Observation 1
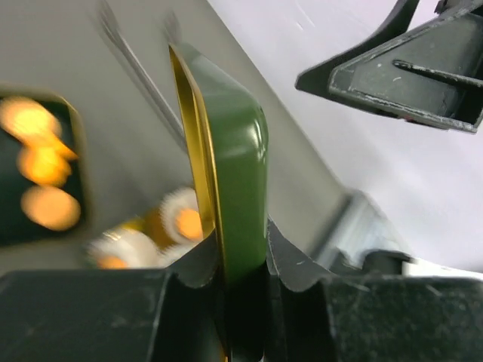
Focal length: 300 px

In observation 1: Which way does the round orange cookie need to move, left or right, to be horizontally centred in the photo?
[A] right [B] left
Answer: [A] right
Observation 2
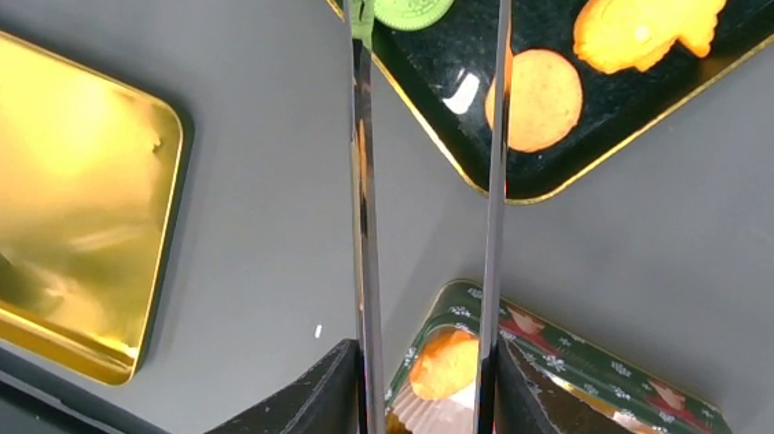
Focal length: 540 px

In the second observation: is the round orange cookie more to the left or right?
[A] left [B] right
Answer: [B] right
